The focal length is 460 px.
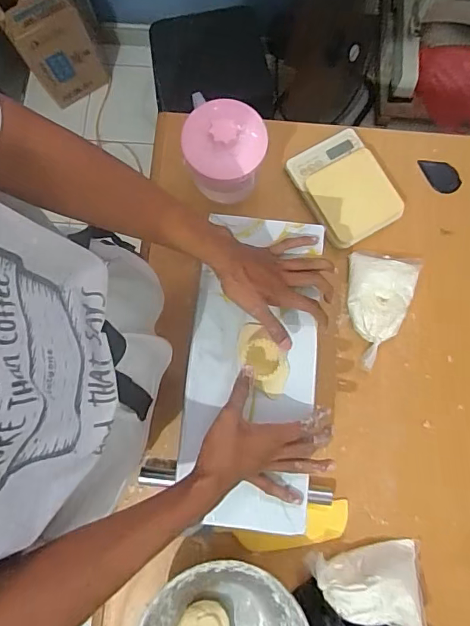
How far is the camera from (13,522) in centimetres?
36.1

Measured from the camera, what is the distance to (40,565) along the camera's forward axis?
41.5cm

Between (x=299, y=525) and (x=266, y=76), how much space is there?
1.048 meters

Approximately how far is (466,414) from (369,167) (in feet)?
1.344

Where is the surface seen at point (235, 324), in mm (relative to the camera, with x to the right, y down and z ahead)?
(1, 11, 606)

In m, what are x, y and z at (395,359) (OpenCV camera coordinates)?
(0.253, 0.067, 0.740)

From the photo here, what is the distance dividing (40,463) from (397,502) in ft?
1.785

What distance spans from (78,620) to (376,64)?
1551mm

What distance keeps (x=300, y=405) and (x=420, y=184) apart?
1.469 ft

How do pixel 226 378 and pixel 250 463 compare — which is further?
pixel 226 378

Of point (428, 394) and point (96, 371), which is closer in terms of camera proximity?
point (96, 371)

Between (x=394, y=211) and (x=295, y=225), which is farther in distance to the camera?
(x=394, y=211)

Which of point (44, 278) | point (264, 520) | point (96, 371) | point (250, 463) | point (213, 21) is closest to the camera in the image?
point (44, 278)

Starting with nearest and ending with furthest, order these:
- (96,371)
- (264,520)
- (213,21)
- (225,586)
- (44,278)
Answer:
(44,278) < (96,371) < (264,520) < (225,586) < (213,21)

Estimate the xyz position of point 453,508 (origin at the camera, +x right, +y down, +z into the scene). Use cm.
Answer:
(31.7, 27.6, 71.7)

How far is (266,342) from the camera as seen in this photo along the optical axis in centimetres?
59.4

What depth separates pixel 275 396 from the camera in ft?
1.952

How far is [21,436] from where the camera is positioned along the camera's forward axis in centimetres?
34.7

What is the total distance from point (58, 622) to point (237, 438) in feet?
0.687

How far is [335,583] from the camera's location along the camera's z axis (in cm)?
66.7

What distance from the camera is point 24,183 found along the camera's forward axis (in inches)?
14.17

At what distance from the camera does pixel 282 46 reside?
1130 millimetres

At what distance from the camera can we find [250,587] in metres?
0.699
